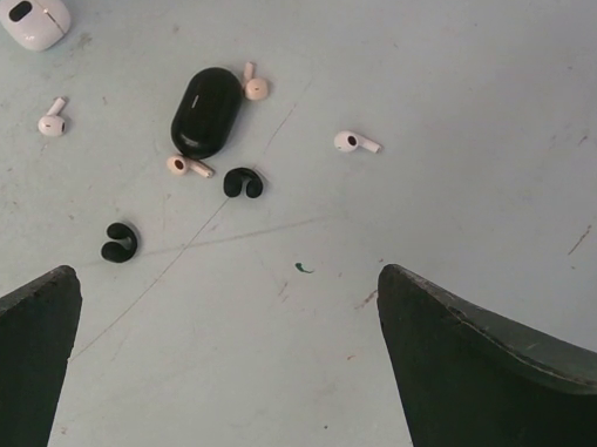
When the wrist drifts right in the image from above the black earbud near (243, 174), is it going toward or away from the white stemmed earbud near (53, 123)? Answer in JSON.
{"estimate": "away from"}

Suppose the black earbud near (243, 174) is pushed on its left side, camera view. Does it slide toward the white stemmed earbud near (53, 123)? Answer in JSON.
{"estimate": "no"}

